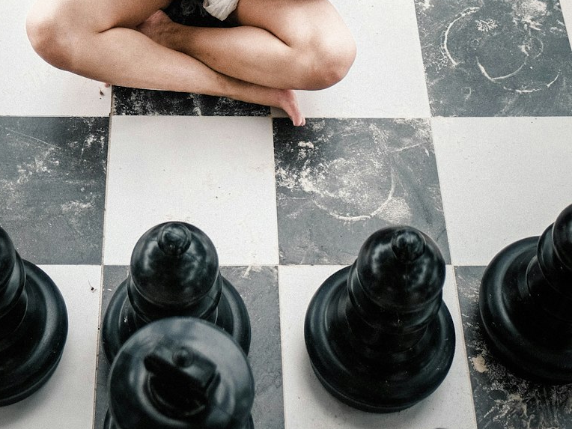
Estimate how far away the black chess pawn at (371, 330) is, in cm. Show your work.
Edges: (384, 227), (383, 413)
Real span ≈ 29.5 cm
Span in pixels = √((384 - 383)² + (413 - 227)²) = 186 px
Focal length ≈ 910 px
Depth = focal length · real span / span in pixels = 910 · 29.5 / 186 = 144.3 cm
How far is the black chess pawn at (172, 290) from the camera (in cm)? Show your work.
Edges: (102, 323), (250, 324)
Real span ≈ 20.9 cm
Span in pixels = √((250 - 102)² + (324 - 323)²) = 148 px
Depth = focal length · real span / span in pixels = 910 · 20.9 / 148 = 128.5 cm
